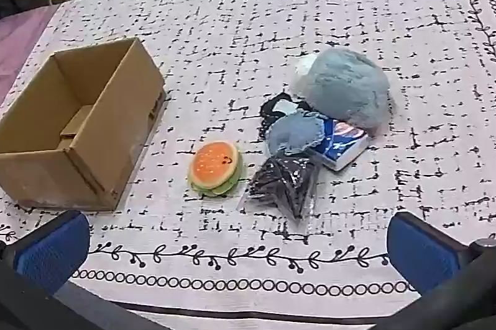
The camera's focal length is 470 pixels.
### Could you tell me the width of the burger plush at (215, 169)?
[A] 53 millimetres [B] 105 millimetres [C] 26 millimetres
A

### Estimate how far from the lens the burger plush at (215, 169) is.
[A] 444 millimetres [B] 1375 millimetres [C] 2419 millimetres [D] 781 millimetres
A

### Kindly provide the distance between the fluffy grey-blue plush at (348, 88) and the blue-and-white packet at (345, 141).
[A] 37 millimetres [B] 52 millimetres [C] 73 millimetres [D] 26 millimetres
B

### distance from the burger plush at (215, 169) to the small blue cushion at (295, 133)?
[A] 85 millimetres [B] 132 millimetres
A

